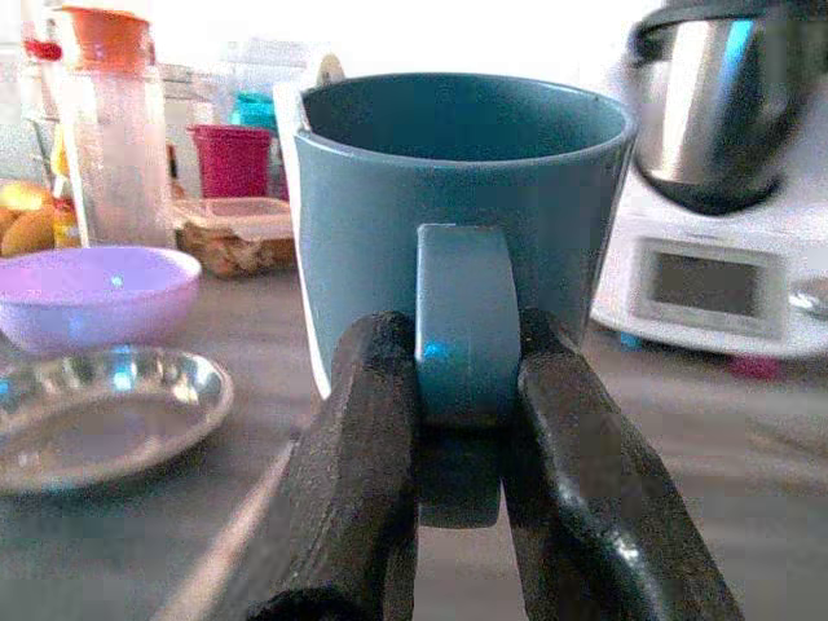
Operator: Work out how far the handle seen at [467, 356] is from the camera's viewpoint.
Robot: 7 centimetres.
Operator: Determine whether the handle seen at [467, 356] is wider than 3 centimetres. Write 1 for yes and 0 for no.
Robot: 0
